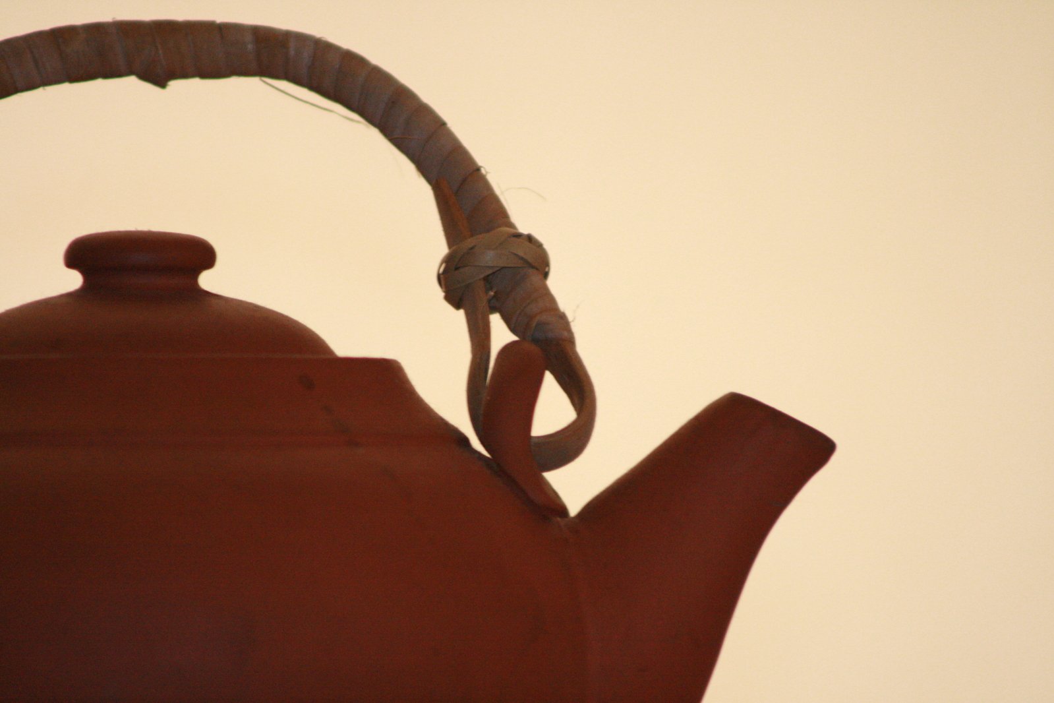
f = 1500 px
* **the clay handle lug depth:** 0.26 meters
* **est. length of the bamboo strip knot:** 0.02 meters
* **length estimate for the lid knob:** 0.03 meters
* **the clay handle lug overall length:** 0.03 meters
